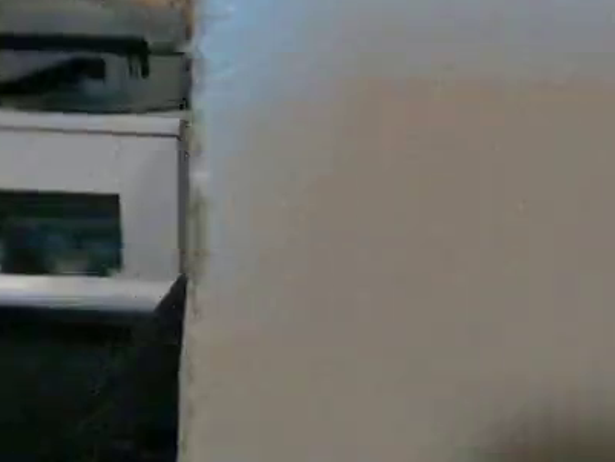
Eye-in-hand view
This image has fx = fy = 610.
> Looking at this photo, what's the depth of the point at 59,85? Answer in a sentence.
I'd say 57.5 cm.
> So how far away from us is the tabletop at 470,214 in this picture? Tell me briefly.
About 5.1 cm.
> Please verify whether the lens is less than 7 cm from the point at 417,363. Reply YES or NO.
YES
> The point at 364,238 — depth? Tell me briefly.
Approximately 5.1 cm.
